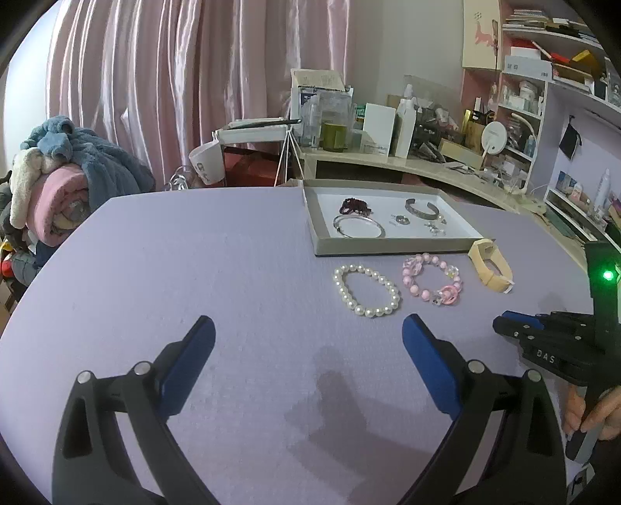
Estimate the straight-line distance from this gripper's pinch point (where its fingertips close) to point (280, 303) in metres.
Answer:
0.095

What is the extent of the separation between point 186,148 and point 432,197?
0.962 m

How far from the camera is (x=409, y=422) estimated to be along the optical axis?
13.1cm

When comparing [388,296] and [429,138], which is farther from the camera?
[429,138]

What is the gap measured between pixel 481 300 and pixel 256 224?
316 millimetres

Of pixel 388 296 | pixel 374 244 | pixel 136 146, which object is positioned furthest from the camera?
pixel 136 146

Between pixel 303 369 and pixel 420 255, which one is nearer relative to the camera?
pixel 303 369

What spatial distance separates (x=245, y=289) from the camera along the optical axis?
0.759 feet

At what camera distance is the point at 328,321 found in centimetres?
20.7

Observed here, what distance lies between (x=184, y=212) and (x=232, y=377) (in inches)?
11.56

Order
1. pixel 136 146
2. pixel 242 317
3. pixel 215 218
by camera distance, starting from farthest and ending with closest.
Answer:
pixel 136 146
pixel 215 218
pixel 242 317

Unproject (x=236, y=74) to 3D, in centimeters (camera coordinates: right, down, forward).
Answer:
(-30.4, -74.7, 75.6)

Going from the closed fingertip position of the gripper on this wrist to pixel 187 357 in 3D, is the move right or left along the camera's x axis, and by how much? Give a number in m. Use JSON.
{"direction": "left", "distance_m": 0.047}

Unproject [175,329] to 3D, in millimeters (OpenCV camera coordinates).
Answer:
(-122, 68, 184)

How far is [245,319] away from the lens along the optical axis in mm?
203

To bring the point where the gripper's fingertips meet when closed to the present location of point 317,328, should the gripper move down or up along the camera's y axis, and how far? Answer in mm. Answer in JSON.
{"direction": "down", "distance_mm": 30}

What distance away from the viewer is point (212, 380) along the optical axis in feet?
0.499

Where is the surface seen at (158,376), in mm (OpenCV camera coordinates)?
(-51, 41, 61)

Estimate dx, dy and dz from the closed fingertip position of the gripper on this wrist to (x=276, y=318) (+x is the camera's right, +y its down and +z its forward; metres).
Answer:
(-0.029, 0.023, 0.076)

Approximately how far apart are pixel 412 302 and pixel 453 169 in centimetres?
85.8

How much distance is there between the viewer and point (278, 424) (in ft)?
0.432

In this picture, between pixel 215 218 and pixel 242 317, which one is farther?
pixel 215 218

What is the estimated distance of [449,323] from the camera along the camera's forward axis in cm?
20.6

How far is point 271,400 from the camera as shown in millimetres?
146

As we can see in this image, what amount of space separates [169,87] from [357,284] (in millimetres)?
1077

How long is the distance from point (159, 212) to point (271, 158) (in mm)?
557

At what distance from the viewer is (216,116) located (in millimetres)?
858
